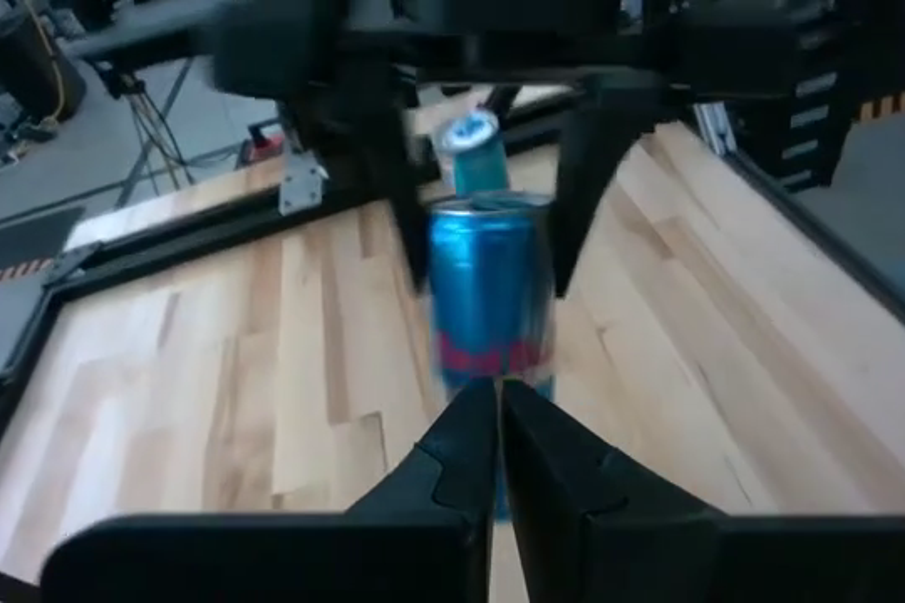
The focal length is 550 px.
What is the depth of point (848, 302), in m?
0.381
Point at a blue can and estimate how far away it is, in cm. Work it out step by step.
Position in the image: (488, 252)
Opposite edges: (431, 296), (554, 294)
Apparent size = sqrt((554 - 431)^2 + (296 - 294)^2) = 123 px
Physical size: about 4.7 cm
Distance = focal length * physical size / apparent size = 550 * 4.7 / 123 = 21.0 cm
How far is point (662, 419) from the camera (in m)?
0.357
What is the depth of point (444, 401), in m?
0.410
